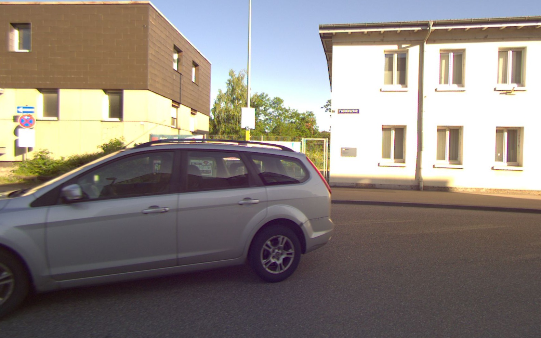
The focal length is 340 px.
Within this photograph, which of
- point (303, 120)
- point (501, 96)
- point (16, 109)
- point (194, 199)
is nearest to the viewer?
point (194, 199)

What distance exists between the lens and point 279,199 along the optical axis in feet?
12.3

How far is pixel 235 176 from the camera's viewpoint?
3718 mm

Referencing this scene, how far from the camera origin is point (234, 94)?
1975 inches

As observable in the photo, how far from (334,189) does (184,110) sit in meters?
17.1

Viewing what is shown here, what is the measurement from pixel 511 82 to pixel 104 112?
17336mm

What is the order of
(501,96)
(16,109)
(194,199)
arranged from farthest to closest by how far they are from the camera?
(16,109), (501,96), (194,199)

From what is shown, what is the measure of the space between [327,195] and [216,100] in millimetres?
47776

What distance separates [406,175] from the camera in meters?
13.7

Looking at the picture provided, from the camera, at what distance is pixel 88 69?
49.3 feet

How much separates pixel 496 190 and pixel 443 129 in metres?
3.06

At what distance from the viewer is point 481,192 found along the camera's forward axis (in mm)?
12218

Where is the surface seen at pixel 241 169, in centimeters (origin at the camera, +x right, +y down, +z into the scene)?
(-32, 0, 384)

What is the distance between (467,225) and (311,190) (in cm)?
484

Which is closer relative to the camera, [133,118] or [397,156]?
[397,156]

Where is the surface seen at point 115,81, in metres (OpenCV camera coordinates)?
(-6.74, -3.67, 14.98)

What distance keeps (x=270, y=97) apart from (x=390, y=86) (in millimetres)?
34941

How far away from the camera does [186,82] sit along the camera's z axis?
19.9m

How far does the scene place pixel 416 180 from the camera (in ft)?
44.8

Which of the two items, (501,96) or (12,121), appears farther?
(12,121)

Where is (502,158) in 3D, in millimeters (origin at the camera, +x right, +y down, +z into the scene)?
(9468, -400, 13260)

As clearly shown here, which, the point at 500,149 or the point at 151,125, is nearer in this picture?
the point at 500,149

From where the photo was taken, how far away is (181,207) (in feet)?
11.1
